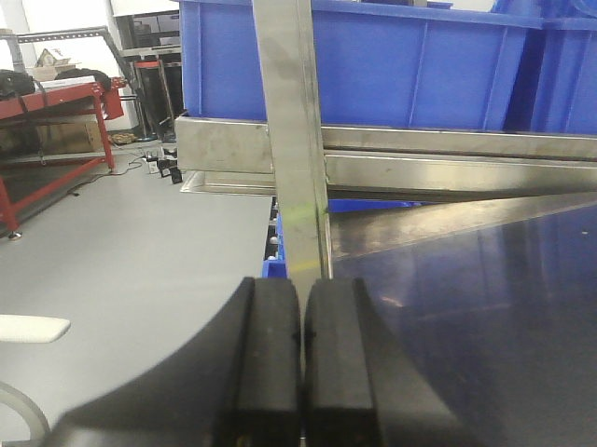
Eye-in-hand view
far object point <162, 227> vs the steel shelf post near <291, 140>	point <162, 227>
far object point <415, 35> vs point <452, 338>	point <415, 35>
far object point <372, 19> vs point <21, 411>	point <21, 411>
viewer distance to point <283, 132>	55 cm
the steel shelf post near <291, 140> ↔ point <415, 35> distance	21 cm
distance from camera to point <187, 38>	61 cm
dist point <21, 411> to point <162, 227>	178 cm
